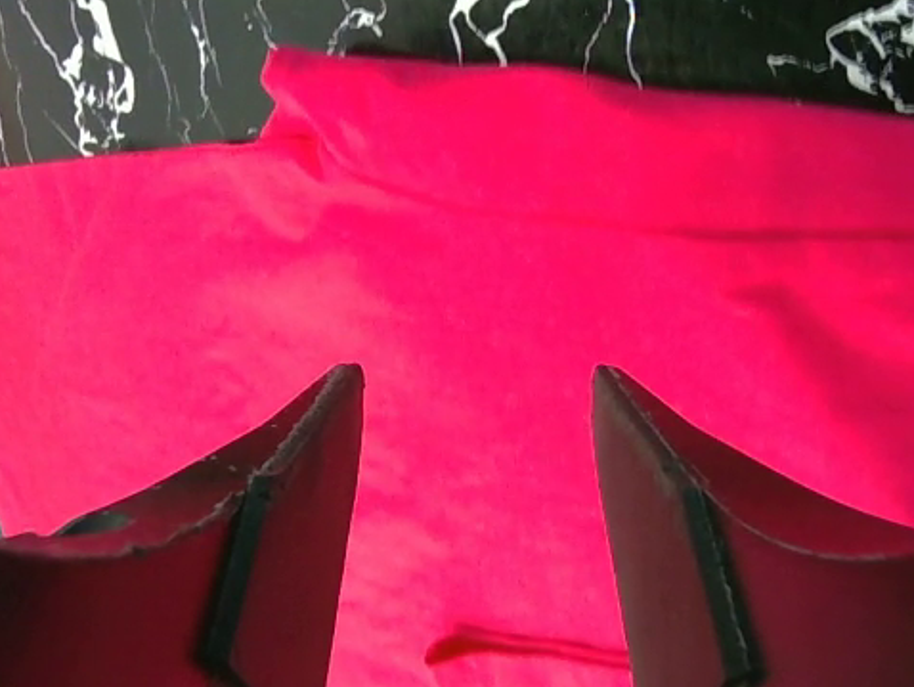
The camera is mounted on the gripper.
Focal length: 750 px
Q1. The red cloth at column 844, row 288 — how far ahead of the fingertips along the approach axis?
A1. ~0.027 m

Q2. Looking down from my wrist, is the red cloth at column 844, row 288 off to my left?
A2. Nope

